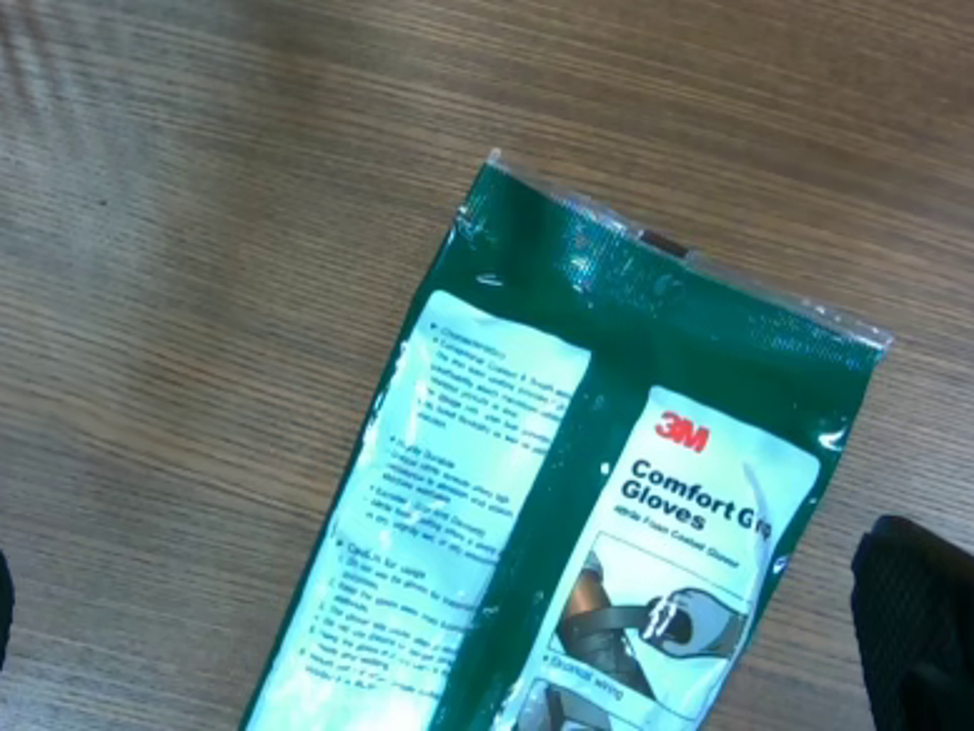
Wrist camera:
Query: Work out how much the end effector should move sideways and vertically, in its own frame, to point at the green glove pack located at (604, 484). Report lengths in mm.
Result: right by 51 millimetres / down by 87 millimetres
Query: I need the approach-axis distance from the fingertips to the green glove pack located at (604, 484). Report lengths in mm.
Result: 119 millimetres
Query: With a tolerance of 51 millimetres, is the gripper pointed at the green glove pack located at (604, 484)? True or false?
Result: false
